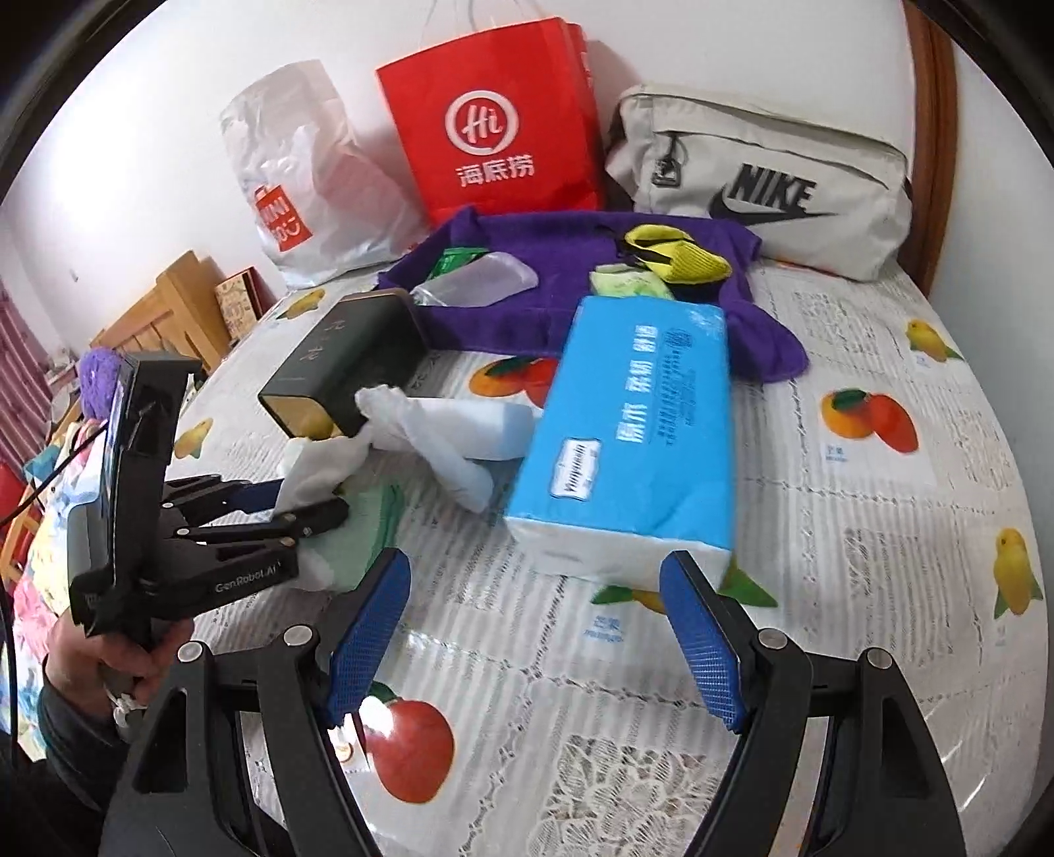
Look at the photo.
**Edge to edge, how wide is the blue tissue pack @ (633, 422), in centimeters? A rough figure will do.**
It's about 9 centimeters across.

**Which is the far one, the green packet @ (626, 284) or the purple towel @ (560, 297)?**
The purple towel is further.

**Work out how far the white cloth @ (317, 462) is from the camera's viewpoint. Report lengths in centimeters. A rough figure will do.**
The camera is 22 centimeters from the white cloth @ (317, 462).

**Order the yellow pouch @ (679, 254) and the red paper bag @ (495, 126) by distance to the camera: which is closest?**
That would be the yellow pouch.

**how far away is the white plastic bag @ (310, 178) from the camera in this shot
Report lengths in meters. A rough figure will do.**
The camera is 0.35 meters from the white plastic bag @ (310, 178).

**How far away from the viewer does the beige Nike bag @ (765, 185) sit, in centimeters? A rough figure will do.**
29 centimeters or so.

